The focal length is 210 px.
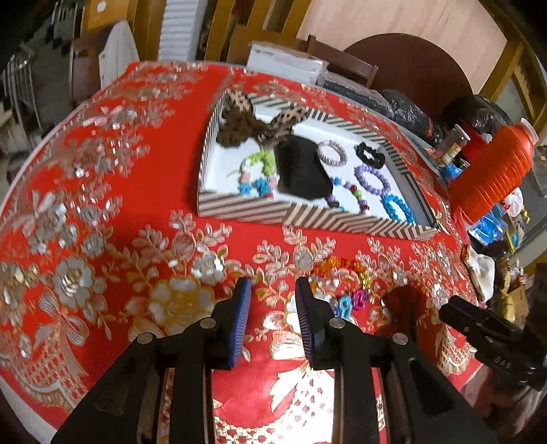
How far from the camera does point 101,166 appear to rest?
0.587 feet

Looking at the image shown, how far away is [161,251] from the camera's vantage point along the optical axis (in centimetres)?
15.7

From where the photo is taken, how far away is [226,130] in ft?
0.778

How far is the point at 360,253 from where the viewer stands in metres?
0.219

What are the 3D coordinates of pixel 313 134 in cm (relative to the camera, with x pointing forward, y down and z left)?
(32.8, -16.3, -6.7)

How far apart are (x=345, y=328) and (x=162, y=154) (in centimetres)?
25.0

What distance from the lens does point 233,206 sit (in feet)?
0.568

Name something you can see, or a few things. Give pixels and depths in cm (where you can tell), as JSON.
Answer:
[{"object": "orange ribbed bottle", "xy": [492, 181]}, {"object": "zigzag-striped tray", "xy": [308, 219], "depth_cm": 19.4}, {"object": "table", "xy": [85, 205]}, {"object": "leopard bow", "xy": [252, 123], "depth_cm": 23.6}, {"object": "black clip", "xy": [301, 171], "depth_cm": 21.4}, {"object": "multicoloured bead bracelet", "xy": [345, 277]}]

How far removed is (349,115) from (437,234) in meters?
0.363

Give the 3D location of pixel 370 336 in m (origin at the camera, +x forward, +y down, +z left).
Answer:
(0.069, 0.042, -0.038)

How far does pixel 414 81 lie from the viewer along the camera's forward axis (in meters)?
0.826

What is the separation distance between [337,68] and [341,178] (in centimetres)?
108.1

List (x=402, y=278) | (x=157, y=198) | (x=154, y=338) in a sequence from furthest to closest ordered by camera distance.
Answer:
(x=402, y=278) > (x=157, y=198) > (x=154, y=338)

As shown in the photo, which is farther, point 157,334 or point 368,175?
point 368,175

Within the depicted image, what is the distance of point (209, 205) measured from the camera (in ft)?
0.558

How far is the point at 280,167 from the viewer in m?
0.245

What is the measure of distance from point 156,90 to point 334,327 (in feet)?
1.532

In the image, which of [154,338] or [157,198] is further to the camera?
[157,198]
